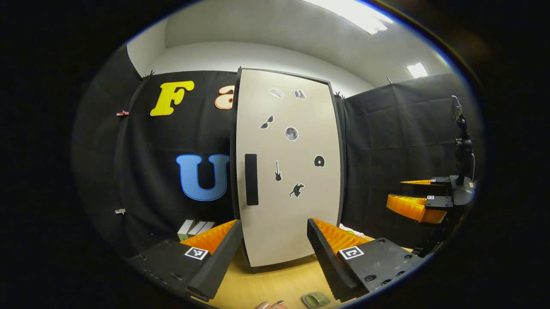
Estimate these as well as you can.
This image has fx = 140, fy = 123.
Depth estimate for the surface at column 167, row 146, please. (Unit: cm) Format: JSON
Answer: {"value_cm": 65.3}
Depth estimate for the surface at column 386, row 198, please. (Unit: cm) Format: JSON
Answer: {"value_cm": 84.1}
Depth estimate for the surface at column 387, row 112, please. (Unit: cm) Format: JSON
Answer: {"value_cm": 83.8}
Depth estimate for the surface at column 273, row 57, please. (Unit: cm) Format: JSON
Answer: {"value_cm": 104.6}
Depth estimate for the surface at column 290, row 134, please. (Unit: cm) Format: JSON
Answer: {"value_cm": 41.3}
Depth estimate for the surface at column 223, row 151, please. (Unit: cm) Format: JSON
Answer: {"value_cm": 81.9}
